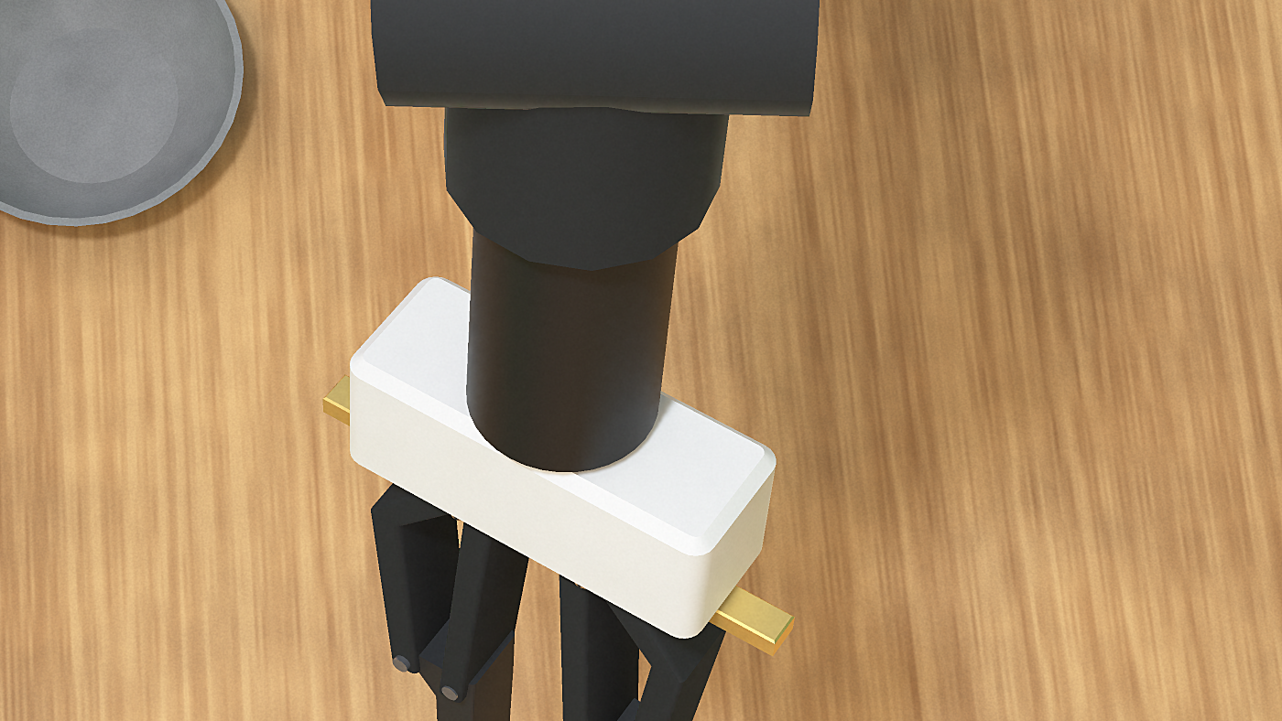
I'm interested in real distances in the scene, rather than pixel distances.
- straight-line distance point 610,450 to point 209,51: 51.5 centimetres
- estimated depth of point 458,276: 116.9 centimetres
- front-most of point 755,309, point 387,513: point 387,513
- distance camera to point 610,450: 70.5 centimetres
